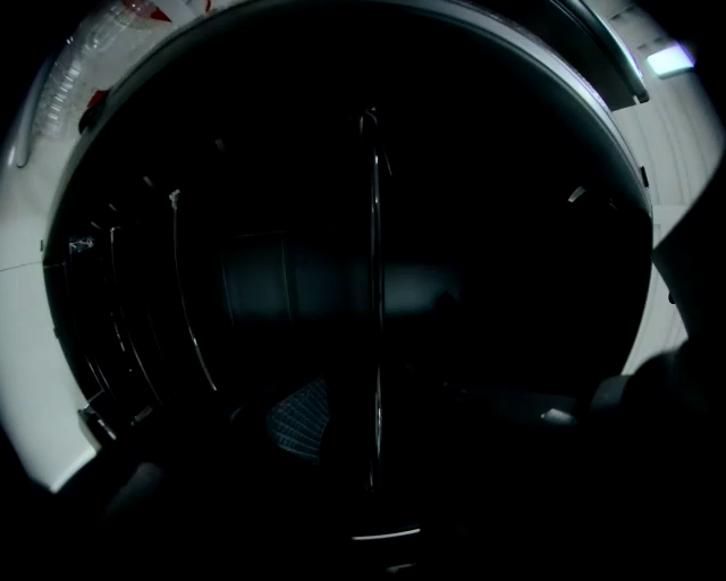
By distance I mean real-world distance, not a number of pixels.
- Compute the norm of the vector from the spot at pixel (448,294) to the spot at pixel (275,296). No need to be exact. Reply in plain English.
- The Euclidean distance from the spot at pixel (448,294) to the spot at pixel (275,296) measures 353 mm.
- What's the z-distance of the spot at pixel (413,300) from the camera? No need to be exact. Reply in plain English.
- By my estimate, the spot at pixel (413,300) is 333 mm from the camera.
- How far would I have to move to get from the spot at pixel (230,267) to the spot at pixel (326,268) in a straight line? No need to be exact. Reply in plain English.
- Measured in 3D, the distance from the spot at pixel (230,267) to the spot at pixel (326,268) is 210 mm.
